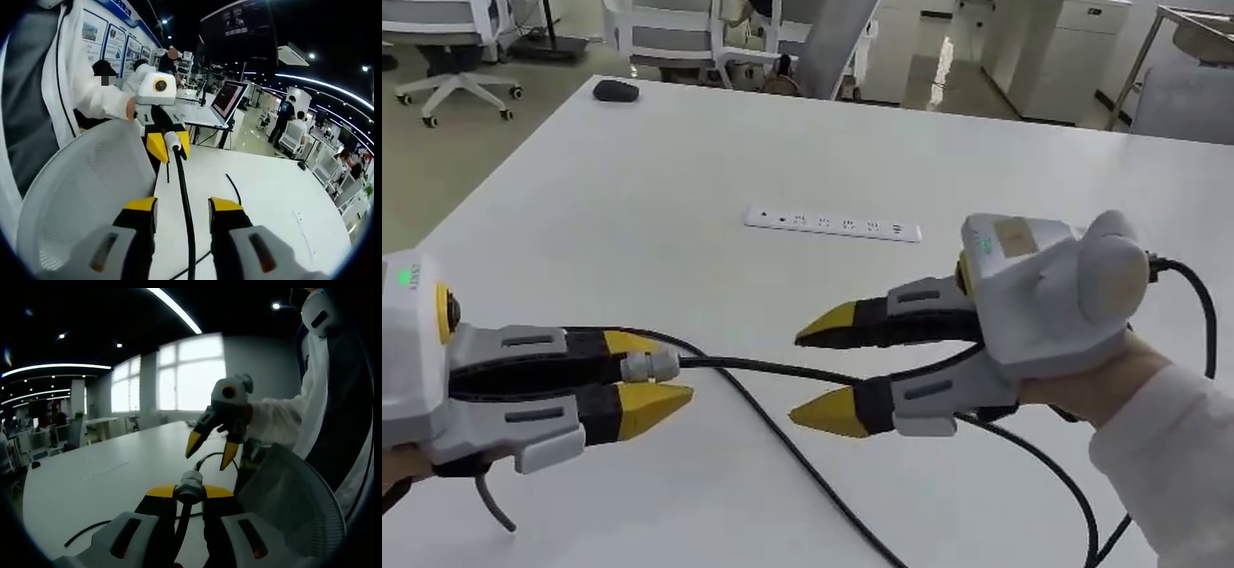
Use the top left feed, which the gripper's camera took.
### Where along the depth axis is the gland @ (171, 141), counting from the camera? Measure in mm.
165 mm.

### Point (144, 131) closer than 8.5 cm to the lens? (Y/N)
N

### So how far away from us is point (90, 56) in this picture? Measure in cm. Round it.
The depth is 105 cm.

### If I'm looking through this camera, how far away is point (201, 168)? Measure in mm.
About 532 mm from the camera.

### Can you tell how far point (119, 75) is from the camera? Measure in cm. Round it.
Approximately 202 cm.

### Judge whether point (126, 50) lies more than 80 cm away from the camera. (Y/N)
Y

